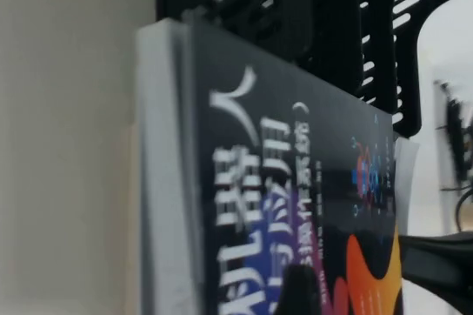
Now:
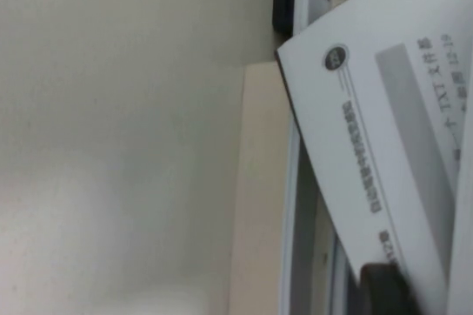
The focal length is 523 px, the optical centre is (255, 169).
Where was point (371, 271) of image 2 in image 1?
on the gripper
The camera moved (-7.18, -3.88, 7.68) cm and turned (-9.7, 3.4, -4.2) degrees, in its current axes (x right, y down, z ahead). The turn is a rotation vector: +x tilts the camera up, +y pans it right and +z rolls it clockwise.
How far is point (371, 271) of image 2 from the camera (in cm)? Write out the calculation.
Same point in image 1: it moves with the camera, so can't triangulate
Depth: about 10.7 cm
